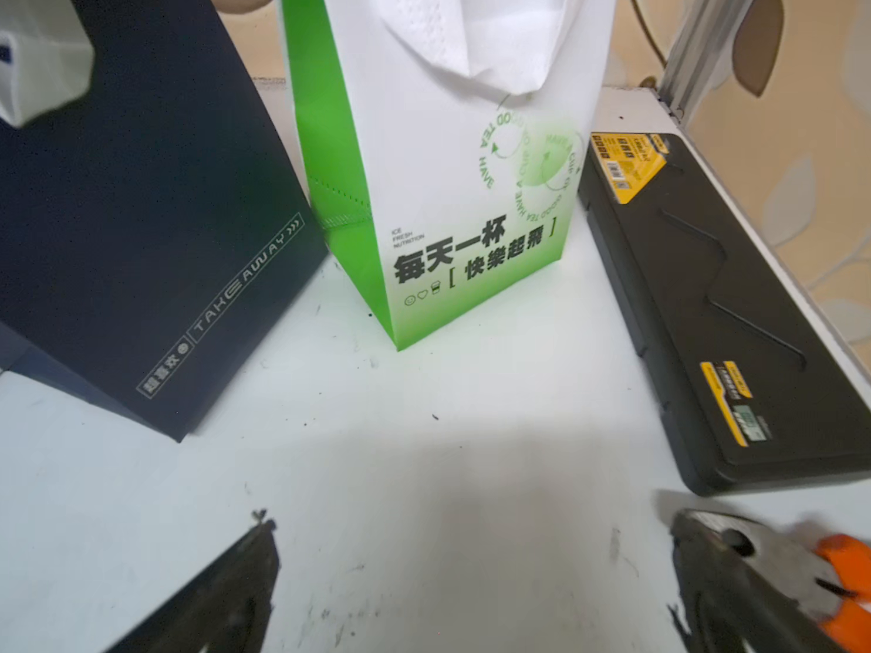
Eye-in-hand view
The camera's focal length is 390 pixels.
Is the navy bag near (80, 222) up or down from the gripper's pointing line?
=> up
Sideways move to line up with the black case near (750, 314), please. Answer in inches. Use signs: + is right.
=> +5.8
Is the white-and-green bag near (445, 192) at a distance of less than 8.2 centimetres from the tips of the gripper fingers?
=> no
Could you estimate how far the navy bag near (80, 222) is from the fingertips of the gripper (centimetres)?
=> 15.6
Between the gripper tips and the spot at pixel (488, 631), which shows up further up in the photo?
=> the gripper tips
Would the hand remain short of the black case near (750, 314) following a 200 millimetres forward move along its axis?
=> no
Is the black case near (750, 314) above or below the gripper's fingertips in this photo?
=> above
